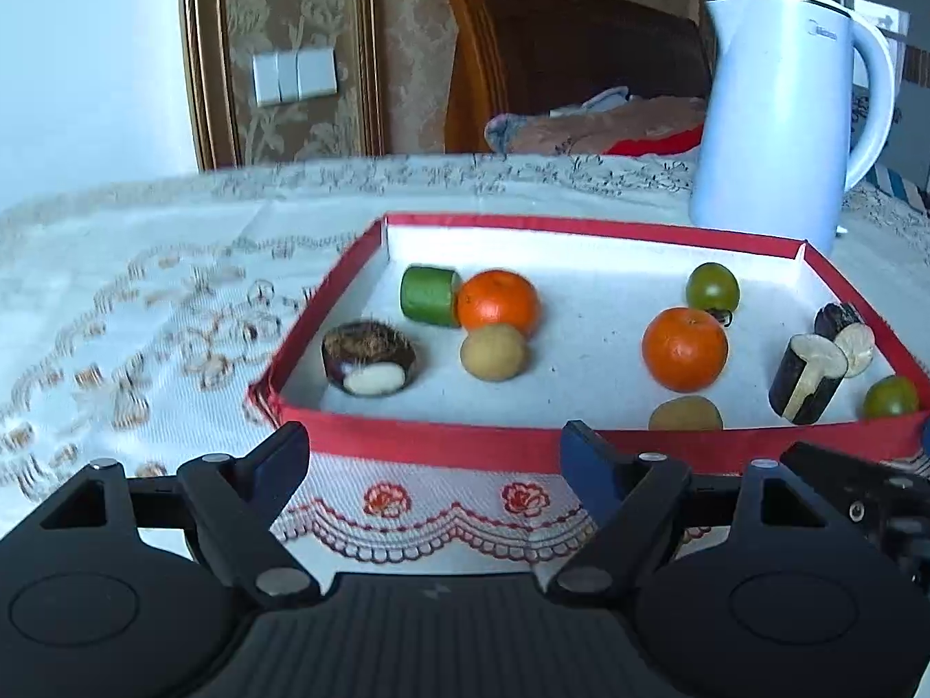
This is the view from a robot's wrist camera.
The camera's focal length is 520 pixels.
So if the tray at pixel (602,279) were to go to where the tan round fruit at pixel (495,350) is, what's that move in the camera's left/right, up/down and forward/back? [inches] Use signs: + is left and up and forward.
[3.3, -1.5, -3.7]
Which way does the tray at pixel (602,279) need to move relative to the camera to reach the orange at pixel (686,347), farther or closer?
closer
Which way, right or left, should the orange at pixel (686,347) be shifted to be centred horizontally in the image?
left
Is the tan round fruit at pixel (495,350) less than 0.6 in in width? Write 1 for yes and 0 for no.
0
